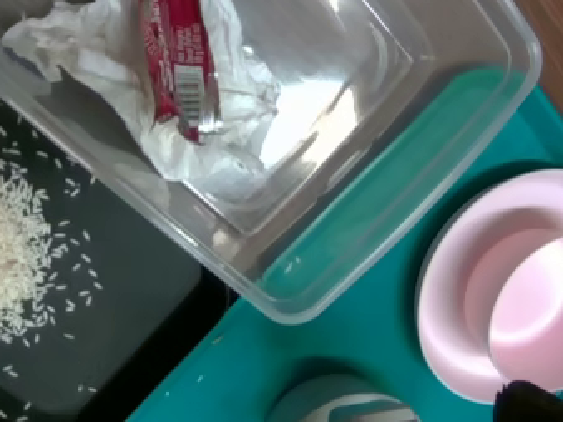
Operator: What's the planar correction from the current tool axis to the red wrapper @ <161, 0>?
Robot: left 3.8 cm, up 4.8 cm
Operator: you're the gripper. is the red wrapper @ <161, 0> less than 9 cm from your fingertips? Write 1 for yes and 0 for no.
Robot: 0
